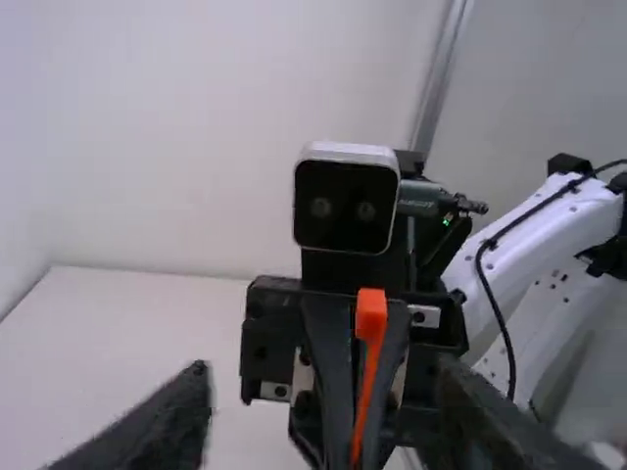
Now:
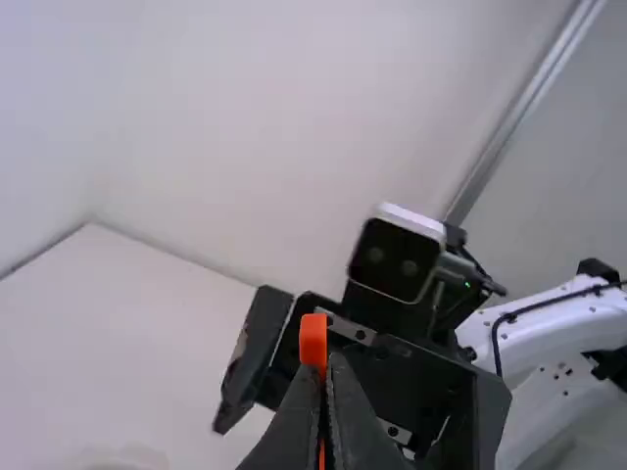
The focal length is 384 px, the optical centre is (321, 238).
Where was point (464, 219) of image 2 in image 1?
[431, 149]
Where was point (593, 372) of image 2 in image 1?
[588, 271]
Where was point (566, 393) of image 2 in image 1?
[567, 299]
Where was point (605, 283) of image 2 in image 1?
[580, 176]
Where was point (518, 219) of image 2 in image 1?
[485, 133]
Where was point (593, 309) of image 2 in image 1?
[574, 209]
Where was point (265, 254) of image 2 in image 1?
[242, 243]
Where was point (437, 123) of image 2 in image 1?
[374, 57]
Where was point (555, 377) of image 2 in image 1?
[552, 287]
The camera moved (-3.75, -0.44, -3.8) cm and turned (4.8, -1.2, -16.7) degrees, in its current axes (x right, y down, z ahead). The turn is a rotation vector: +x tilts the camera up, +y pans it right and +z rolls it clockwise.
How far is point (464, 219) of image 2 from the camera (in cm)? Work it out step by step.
In image 1: (431, 149)
Lens distortion: small
Corrected for the turn = (431, 149) rotated by (-4.8, 1.2, 16.7) degrees = (455, 217)
Disparity in x = 455 - 464 = -9 px, too small to triangulate
Depth by eye ≈ 94.1 cm
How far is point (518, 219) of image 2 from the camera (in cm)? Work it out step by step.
In image 1: (485, 133)
Lens distortion: small
Corrected for the turn = (485, 133) rotated by (-4.8, 1.2, 16.7) degrees = (511, 218)
Disparity in x = 511 - 518 = -7 px, too small to triangulate
Depth by eye ≈ 94.5 cm
